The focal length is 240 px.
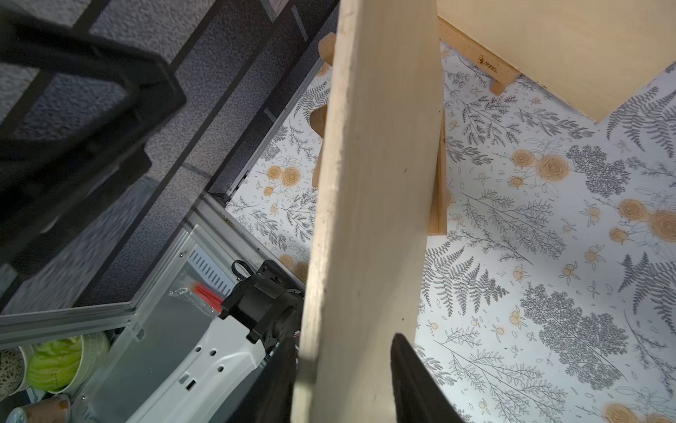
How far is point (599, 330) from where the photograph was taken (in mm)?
313

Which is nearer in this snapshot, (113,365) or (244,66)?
(244,66)

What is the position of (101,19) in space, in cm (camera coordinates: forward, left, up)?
(27.7, 28.1, 21.2)

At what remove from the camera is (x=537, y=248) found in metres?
0.350

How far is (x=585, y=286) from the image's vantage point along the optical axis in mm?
326

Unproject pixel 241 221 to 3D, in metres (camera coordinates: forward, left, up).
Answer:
(0.489, 0.207, -0.015)

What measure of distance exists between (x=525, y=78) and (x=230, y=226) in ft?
1.989

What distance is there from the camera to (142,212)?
44.0 centimetres

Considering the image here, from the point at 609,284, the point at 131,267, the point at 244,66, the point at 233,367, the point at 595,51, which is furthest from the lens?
the point at 131,267

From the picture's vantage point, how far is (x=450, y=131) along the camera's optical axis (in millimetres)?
420

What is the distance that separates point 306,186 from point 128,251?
1.199ft

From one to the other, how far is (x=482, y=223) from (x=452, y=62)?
28.9 centimetres

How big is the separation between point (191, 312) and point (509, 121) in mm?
671

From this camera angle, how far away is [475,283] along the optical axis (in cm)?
36.0

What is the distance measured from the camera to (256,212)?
0.484 meters

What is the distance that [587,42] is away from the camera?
0.297 m

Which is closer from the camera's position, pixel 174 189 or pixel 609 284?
pixel 609 284
